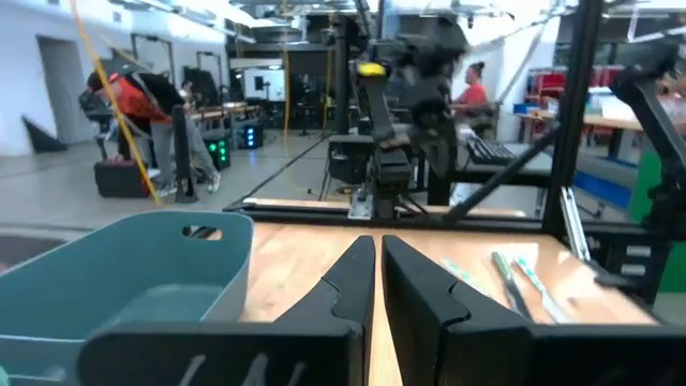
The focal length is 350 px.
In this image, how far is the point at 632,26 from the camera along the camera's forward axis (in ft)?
12.404

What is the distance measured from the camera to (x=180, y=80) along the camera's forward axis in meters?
5.079

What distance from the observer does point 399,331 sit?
87 millimetres

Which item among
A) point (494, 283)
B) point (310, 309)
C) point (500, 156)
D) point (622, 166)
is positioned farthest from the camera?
point (622, 166)

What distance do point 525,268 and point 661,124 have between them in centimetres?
42.2

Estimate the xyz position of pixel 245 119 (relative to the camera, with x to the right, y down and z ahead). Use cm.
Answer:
(-147.8, -114.0, 512.6)

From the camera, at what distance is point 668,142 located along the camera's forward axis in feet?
2.206

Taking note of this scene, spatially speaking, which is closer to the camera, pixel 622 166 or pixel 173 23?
pixel 622 166

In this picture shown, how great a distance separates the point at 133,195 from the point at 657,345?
177.22 inches

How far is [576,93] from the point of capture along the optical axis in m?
0.641

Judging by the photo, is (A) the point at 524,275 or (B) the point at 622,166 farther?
(B) the point at 622,166

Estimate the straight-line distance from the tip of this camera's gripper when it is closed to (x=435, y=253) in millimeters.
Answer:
578

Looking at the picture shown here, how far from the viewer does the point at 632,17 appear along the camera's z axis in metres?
3.764

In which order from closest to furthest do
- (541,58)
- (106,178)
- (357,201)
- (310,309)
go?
(310,309)
(357,201)
(106,178)
(541,58)

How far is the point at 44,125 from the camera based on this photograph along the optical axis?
4.799 m

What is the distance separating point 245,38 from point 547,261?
5.257 m

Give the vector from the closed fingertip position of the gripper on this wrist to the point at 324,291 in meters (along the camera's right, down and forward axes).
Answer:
(-0.014, 0.000, -0.040)

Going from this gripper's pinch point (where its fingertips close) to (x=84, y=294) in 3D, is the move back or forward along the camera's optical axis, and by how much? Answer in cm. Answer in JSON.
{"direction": "forward", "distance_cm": 29.2}

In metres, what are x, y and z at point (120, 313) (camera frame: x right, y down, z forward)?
(-0.294, 0.153, 0.449)

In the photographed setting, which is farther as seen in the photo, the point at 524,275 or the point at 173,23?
the point at 173,23

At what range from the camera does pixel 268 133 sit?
517.4 cm

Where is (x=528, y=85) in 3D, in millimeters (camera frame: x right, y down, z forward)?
(2285, -1392, 4306)

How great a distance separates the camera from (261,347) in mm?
34

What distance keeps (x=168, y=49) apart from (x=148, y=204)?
2708 millimetres

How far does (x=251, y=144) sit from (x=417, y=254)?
5387 millimetres

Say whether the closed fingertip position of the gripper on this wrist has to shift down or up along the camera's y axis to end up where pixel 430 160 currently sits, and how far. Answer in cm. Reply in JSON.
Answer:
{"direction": "up", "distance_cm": 7.5}

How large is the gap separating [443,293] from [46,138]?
253.09 inches
